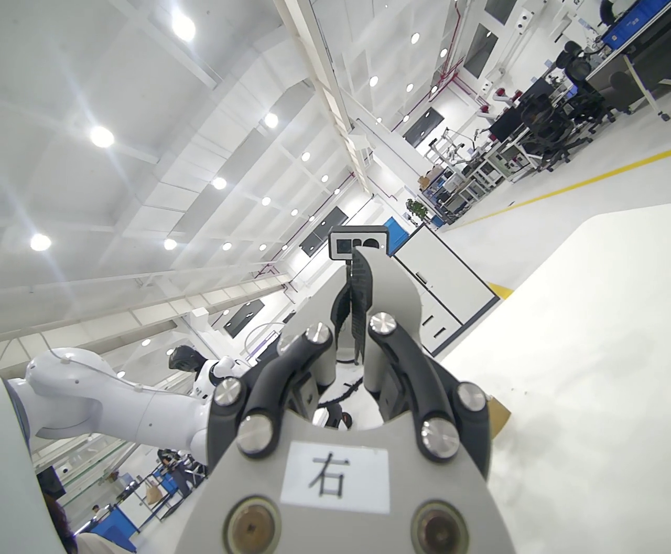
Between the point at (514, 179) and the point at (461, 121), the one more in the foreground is the point at (514, 179).
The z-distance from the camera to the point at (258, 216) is five hundred fifty centimetres.
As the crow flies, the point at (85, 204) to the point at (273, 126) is two hundred eighty-six centimetres.
